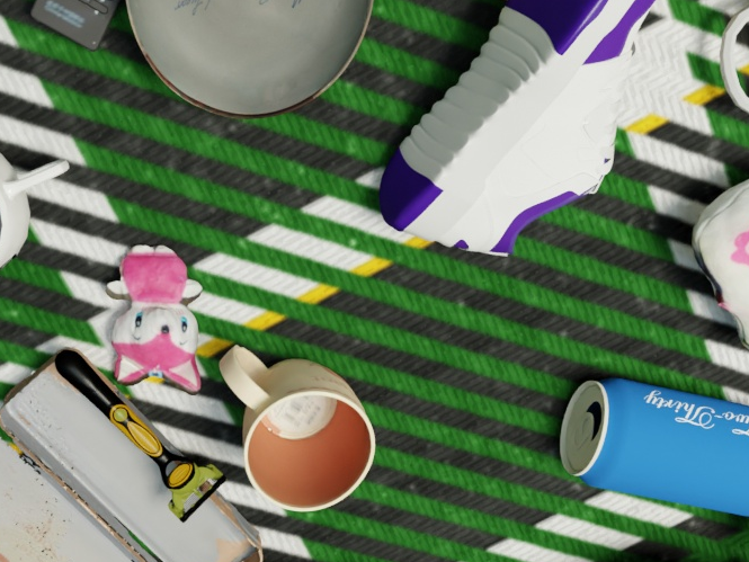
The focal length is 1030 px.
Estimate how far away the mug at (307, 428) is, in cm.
69.5
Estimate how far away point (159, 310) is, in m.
0.674
